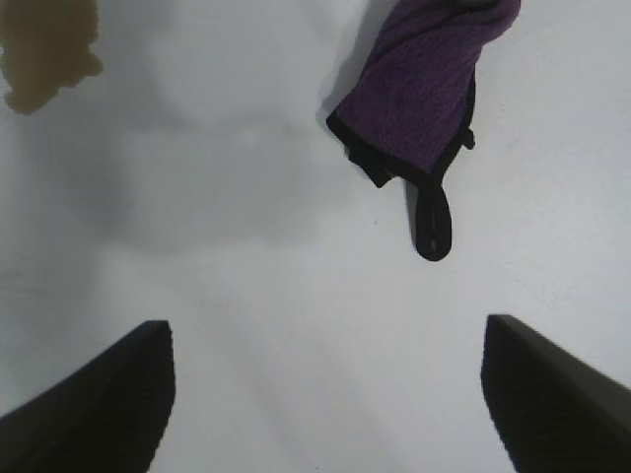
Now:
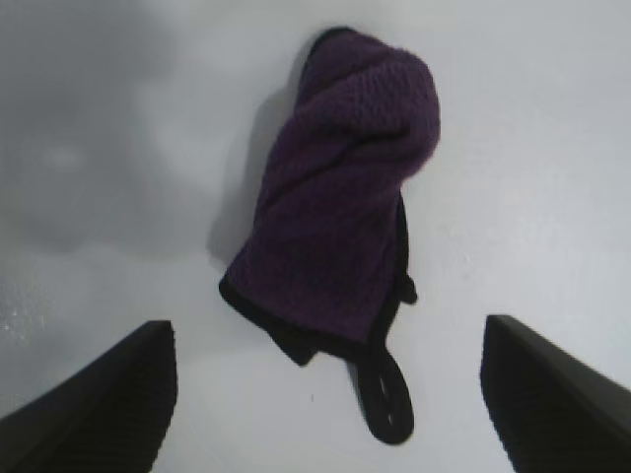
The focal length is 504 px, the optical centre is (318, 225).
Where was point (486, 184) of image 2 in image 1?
[538, 75]
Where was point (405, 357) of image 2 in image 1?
[451, 201]
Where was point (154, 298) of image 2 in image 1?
[269, 129]
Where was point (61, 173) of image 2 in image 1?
[217, 22]
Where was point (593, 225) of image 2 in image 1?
[613, 118]
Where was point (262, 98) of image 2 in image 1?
out of view
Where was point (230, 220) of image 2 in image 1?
[337, 76]
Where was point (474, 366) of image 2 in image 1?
[502, 215]
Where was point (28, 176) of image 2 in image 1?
[191, 20]
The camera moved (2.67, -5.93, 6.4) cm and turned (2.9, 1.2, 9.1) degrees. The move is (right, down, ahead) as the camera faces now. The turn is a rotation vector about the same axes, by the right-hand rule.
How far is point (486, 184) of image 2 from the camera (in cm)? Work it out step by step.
Match in image 1: (538, 75)
Lens distortion: small
Corrected for the turn = (538, 75) rotated by (-2.9, -1.2, -9.1) degrees = (499, 72)
Disparity in y = 72 - 184 = -112 px
Pixels from centre = 72 - 225 = -153 px
Depth = (focal length * move down - pixels from centre * move ahead) / disparity = (504 * (-5.93) - (-153) * 6.4) / (-112) = (-2988.72 - (-979.2)) / (-112) = -2009.52 / (-112) = 17.9 cm
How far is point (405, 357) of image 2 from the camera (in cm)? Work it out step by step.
Match in image 1: (451, 201)
Lens distortion: small
Corrected for the turn = (451, 201) rotated by (-2.9, -1.2, -9.1) degrees = (436, 207)
Disparity in y = 207 - 357 = -150 px
Pixels from centre = 207 - 225 = -18 px
Depth = (focal length * move down - pixels from centre * move ahead) / disparity = (504 * (-5.93) - (-18) * 6.4) / (-150) = (-2988.72 - (-115.2)) / (-150) = -2873.52 / (-150) = 19.2 cm
